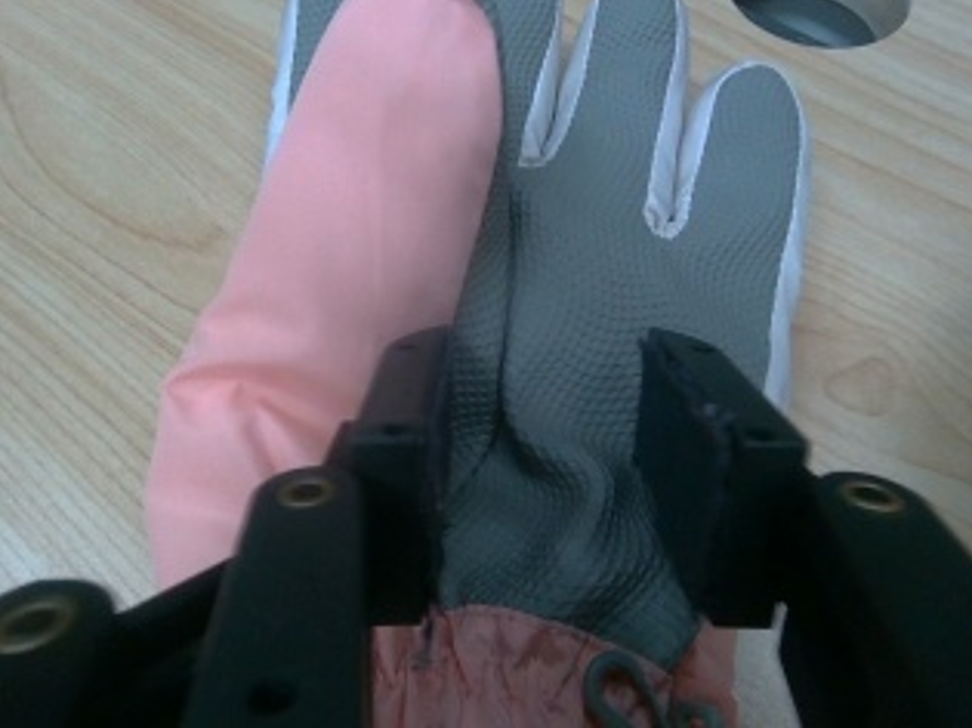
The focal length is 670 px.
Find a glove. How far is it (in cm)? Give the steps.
Location: (347, 266)
Edge pixels: (233, 262), (433, 326)
Size in the image = sqrt((433 - 233)**2 + (326 - 262)**2) = 210 px
True size ~ 3.2 cm
Depth = focal length * true size / size in the image = 670 * 3.2 / 210 = 10.2 cm
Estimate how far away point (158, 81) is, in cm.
17.7
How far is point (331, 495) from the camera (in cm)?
6.9
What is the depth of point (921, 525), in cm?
6.3
